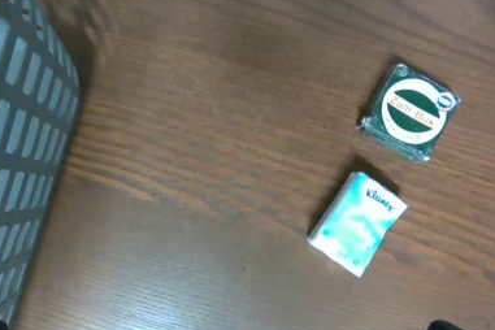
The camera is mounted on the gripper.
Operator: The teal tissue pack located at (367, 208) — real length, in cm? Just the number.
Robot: 7.4
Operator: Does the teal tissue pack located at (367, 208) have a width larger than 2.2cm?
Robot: yes
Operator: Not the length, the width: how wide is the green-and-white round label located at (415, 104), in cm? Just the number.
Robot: 5.6
